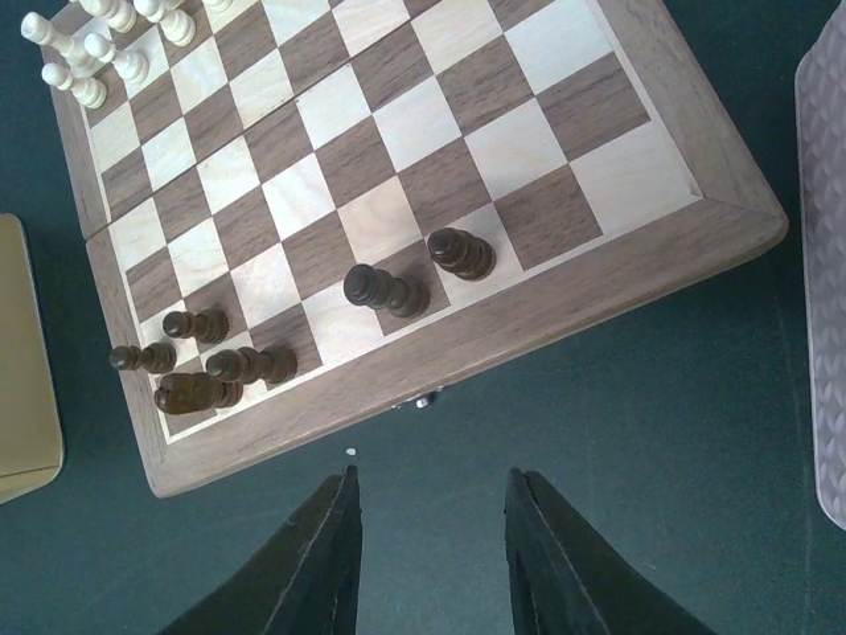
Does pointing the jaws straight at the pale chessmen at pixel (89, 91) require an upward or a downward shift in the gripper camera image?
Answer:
up
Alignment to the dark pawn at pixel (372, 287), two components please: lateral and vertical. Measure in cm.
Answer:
1.9 left and 0.9 up
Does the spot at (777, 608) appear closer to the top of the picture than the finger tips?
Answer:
no
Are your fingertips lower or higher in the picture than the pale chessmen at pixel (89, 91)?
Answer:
lower
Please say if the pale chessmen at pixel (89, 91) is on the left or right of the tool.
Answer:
left
